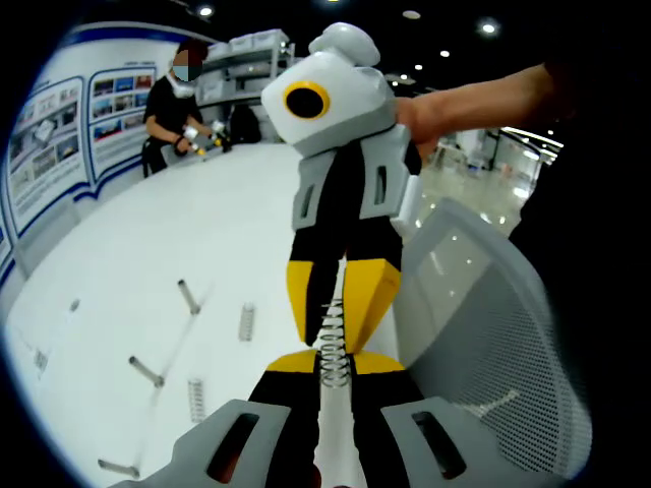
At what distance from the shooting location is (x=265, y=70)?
102.47 inches

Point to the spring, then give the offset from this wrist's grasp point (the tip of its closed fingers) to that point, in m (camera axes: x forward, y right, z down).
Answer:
(332, 342), offset (-0.005, -0.002, -0.008)

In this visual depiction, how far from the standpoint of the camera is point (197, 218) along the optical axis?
0.47 meters

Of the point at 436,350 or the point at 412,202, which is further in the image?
the point at 436,350

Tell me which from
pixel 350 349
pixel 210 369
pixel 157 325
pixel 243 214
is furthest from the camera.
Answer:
pixel 243 214

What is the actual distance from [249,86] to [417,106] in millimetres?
4675

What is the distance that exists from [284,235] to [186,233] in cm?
23.5

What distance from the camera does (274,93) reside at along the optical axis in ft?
0.32

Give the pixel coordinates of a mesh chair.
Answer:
[498, 336]

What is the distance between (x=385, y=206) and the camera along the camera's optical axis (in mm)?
103

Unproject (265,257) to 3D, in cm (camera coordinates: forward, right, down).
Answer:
(36.9, -11.1, 1.6)

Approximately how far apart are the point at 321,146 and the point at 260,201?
1.538 ft

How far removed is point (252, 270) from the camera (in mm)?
337

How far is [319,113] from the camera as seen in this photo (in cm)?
10.5

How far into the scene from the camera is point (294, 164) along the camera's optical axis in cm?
94.5

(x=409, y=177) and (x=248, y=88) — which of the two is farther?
(x=248, y=88)

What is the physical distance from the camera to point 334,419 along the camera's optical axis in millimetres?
165

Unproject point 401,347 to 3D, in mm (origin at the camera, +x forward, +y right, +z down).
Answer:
(250, 94, 128)

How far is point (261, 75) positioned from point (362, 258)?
4.16 m
